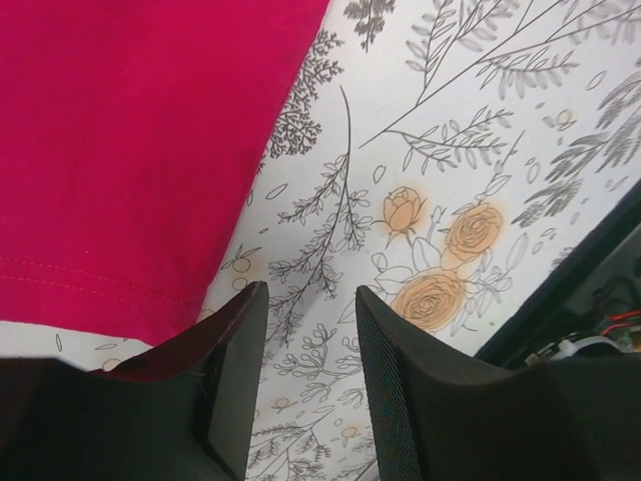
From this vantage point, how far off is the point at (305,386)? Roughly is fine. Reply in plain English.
The camera is separated from the point at (305,386) by 0.20 meters.
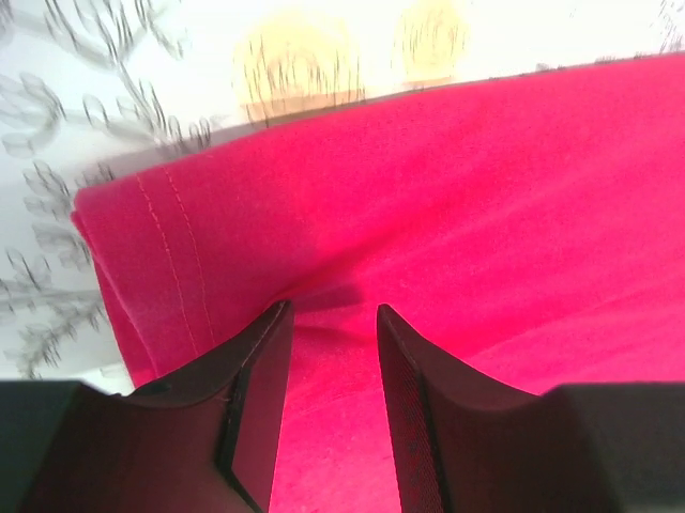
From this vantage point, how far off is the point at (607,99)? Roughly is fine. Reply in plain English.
The camera is separated from the point at (607,99) by 0.15 meters.
